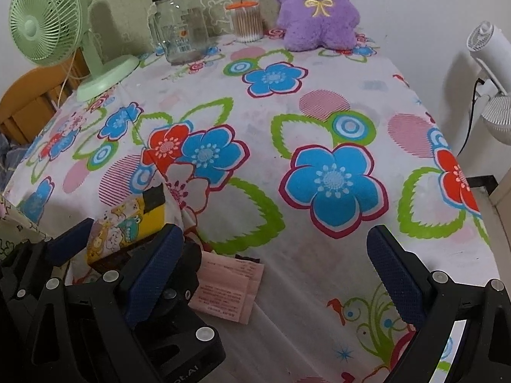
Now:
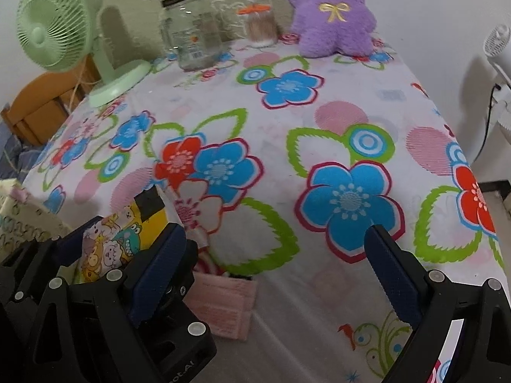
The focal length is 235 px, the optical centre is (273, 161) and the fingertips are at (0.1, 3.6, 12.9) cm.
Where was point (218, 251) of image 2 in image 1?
[205, 229]
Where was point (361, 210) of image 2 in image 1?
[344, 189]
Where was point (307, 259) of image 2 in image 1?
[292, 235]
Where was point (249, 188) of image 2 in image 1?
[236, 169]
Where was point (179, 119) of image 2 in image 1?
[167, 108]
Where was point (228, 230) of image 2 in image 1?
[215, 209]
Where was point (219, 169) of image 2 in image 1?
[206, 153]
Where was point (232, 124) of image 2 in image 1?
[219, 112]
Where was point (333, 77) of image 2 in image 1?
[317, 68]
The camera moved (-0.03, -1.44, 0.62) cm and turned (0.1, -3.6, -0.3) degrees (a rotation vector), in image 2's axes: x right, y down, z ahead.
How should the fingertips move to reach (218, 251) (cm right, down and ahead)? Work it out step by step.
Same point in image 1: (205, 229)
Lens distortion: too large to triangulate
Estimated depth ≈ 15.2 cm
Right of the camera ≈ -3.8 cm
Down from the camera ≈ 6.2 cm
Offset = (right, down, depth) - fingertips = (-3.8, 6.2, 15.2) - (0.1, 3.6, 12.9) = (-3.9, 2.6, 2.3) cm
Between the fingers? no
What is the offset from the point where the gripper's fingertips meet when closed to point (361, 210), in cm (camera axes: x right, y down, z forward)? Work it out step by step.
Same point in image 1: (344, 189)
Lens distortion: too large to triangulate
Estimated depth ≈ 15.6 cm
Right of the camera ≈ 6.2 cm
Down from the camera ≈ 3.5 cm
Offset = (right, down, depth) - fingertips = (6.2, 3.5, 15.6) - (0.1, 3.6, 12.9) = (6.1, -0.1, 2.7) cm
Between the fingers? no
